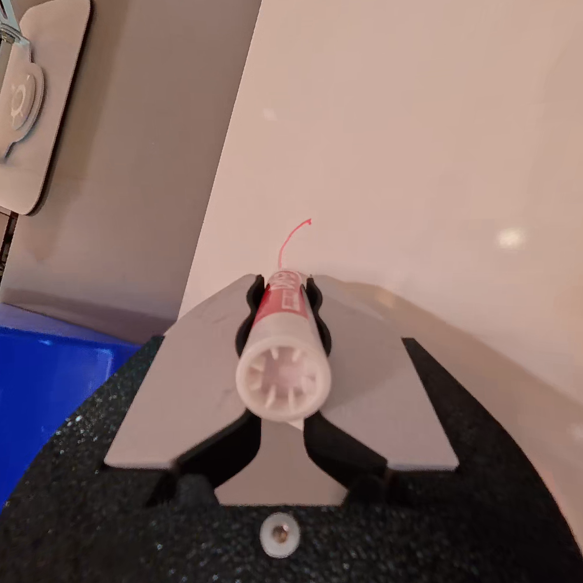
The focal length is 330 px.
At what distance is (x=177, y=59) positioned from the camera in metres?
0.26

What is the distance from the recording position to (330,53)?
0.617ft

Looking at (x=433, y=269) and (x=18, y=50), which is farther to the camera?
(x=18, y=50)

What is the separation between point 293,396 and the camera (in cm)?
6.4

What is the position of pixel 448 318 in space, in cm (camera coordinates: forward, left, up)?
(14.0, -6.6, -1.2)

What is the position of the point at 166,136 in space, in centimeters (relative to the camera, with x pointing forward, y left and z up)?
(24.9, 9.2, 11.3)

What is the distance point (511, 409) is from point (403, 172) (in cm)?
10.9

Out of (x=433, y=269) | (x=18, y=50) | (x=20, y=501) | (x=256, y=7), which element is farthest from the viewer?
(x=18, y=50)

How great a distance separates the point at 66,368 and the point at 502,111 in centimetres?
33.2

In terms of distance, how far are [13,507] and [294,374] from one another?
53 millimetres

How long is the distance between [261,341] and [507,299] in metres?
0.11

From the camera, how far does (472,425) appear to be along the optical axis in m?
0.07

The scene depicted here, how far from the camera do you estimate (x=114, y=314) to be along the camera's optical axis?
0.824ft

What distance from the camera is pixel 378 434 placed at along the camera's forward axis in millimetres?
67

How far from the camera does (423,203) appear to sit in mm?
152

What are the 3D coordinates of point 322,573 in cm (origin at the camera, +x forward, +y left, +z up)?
(4.3, -0.4, -3.8)

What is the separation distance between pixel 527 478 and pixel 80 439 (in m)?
0.09

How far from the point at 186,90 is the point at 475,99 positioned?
0.632 feet

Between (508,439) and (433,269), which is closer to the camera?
(508,439)

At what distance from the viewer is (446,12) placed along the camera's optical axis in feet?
0.53

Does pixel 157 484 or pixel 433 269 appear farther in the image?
pixel 433 269

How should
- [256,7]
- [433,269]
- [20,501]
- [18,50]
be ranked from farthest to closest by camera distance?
[18,50] > [256,7] > [433,269] > [20,501]

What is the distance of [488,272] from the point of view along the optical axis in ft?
0.45
